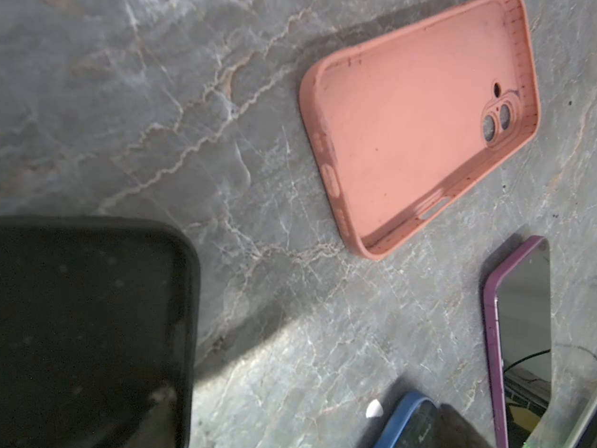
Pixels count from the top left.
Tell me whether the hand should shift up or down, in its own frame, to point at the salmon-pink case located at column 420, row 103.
up
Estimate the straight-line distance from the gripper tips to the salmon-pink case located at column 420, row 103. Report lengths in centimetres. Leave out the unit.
12.8
